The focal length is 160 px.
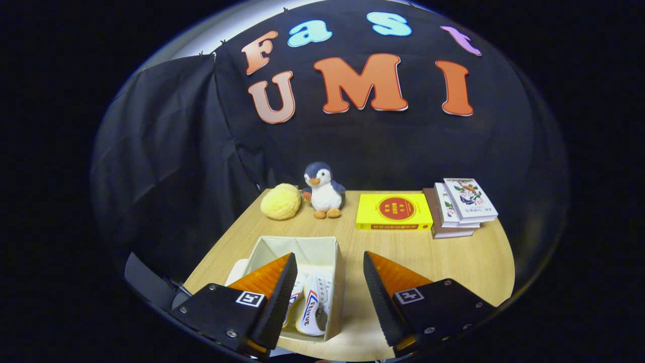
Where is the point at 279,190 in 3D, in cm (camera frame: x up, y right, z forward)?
(-1.3, -19.6, 65.6)

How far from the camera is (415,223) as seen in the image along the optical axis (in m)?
0.470

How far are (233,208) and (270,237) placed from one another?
0.854m

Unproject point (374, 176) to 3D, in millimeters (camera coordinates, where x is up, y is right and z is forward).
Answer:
(65, 237, 806)

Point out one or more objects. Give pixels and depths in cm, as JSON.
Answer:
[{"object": "yellow book", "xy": [394, 212], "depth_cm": 53.5}, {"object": "penguin plush toy", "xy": [323, 190], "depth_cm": 60.2}, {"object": "light wooden table", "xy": [453, 257], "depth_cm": 34.4}, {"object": "storage box", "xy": [322, 252], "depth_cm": 35.2}, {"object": "yellow fluffy ball", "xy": [280, 201], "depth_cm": 62.2}]

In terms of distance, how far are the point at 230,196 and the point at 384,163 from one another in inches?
38.98

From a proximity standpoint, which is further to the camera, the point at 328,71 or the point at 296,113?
the point at 296,113

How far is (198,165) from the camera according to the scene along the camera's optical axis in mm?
838

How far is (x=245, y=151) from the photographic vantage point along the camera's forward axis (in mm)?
1027

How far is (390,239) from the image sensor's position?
1.560ft

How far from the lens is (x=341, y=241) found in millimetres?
510

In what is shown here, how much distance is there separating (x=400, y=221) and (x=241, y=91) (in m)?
1.162

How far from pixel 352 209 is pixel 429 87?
0.671m

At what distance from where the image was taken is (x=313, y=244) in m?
0.339

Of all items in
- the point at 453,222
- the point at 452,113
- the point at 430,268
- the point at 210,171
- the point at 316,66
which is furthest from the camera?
the point at 210,171

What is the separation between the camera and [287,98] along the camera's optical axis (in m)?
0.714

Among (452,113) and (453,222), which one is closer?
(453,222)

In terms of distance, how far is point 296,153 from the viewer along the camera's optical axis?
0.919 m
